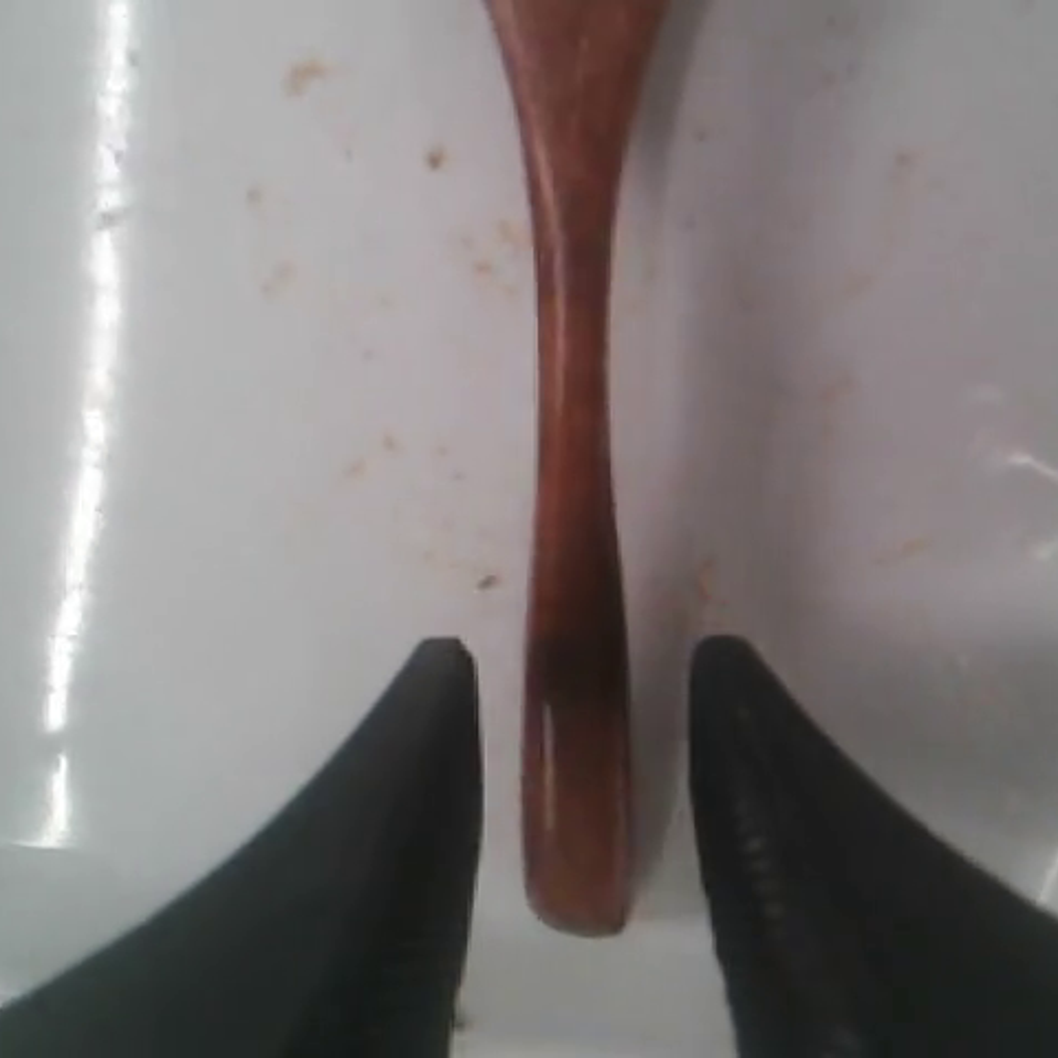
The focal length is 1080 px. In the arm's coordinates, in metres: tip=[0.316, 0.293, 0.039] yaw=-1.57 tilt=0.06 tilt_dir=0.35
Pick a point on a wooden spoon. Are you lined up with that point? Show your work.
Wooden spoon: at (578, 54)
Where the gripper would land: (567, 764)
Gap right in the image ≈ -0.001 m
Gap up in the image ≈ 0.074 m
Image right, in the arm's axes = (cos(yaw), sin(yaw)) = (cos(-1.57), sin(-1.57)) = (0.001, -1.000)
Image up, in the arm's axes = (-sin(yaw), cos(yaw)) = (1.000, 0.001)
Move = gap right × image right + gap up × image up = -0.001 × (0.001, -1.000) + 0.074 × (1.000, 0.001) = (0.074, 0.001) m
Target = tip + move = (0.316, 0.293) + (0.074, 0.001) = (0.390, 0.294) m
Distance to move = √(0.074² + 0.001²) = 0.074 m
Lined up (within 0.02 m)? 0.074 ≥ 0.02, so no
